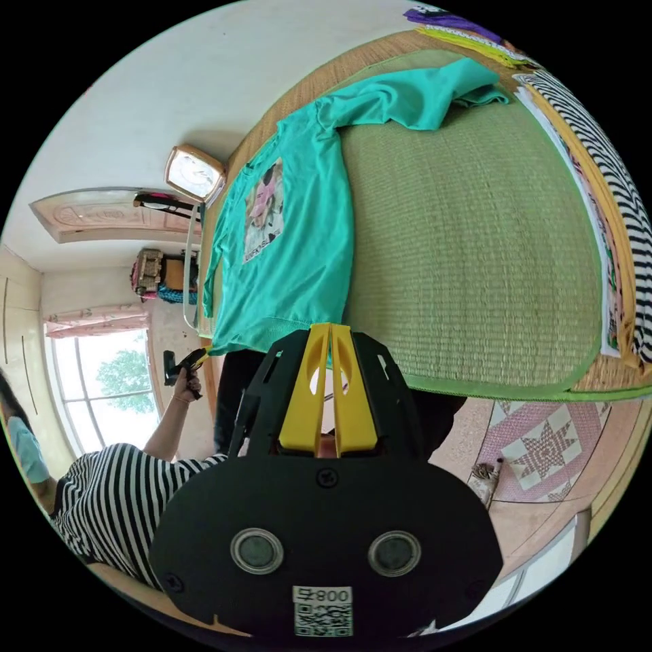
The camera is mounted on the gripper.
How far apart are pixel [255, 237] and pixel [364, 405] in real space, point to point? Tell me briefly. -> Approximately 56.8cm.
Which object has the greater depth, pixel [405, 249] or pixel [364, 405]? Answer in a sentence. -> I think pixel [405, 249].
dist pixel [204, 225] to pixel [427, 346]? Answer in a sentence. -> It comes to 140.7cm.
Is it pixel [255, 237] or pixel [368, 330] that's farther from the camera? Answer in a sentence. -> Pixel [255, 237] sits farther back.
Assess if pixel [413, 208] is at a larger distance from the camera than pixel [204, 225]. Reply YES or NO. -> NO.
From where this photo was taken, how far away is pixel [427, 346]? Tell me briefly. -> About 20.7cm from the camera.
